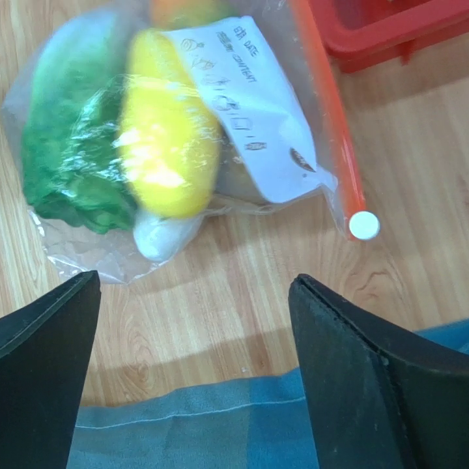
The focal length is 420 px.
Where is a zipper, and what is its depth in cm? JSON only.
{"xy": [346, 158], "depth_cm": 23.6}
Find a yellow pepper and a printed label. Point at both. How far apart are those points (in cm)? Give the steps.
Yellow pepper: at (169, 146), depth ~ 24.9 cm
Printed label: at (247, 107), depth ~ 23.6 cm
Difference across the image ~ 4.9 cm
Depth difference = 24.9 - 23.6 = 1.3 cm
Total distance = sqrt(difference across the image**2 + depth difference**2) = sqrt(4.9**2 + 1.3**2) = 5.1 cm
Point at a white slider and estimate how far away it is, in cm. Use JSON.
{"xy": [363, 226], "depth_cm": 22.3}
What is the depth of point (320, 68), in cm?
24.5
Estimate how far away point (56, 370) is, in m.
0.105
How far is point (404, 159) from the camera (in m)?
0.310
